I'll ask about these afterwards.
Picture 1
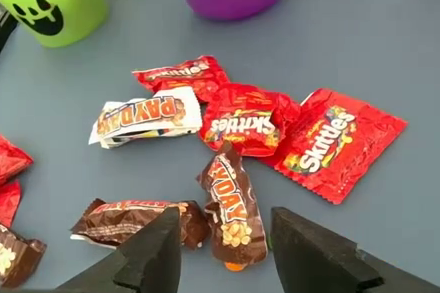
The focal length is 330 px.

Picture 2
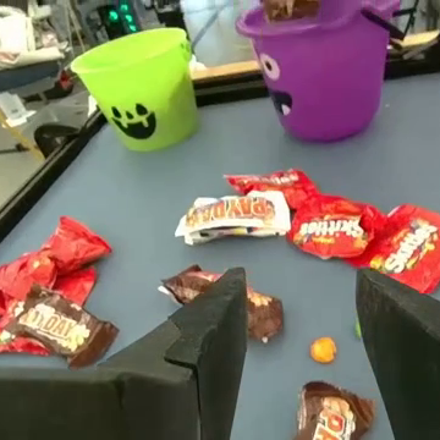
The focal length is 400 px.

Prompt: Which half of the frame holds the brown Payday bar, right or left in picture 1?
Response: left

